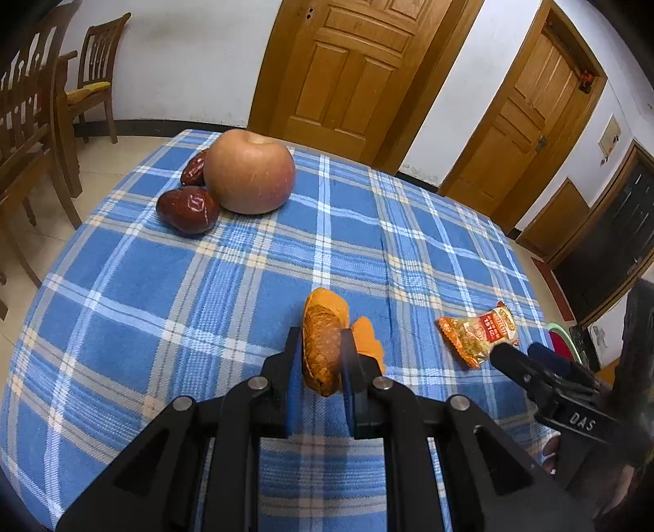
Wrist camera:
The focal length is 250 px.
| can see the dark baseboard | yes |
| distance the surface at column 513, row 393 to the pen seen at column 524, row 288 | not in frame |
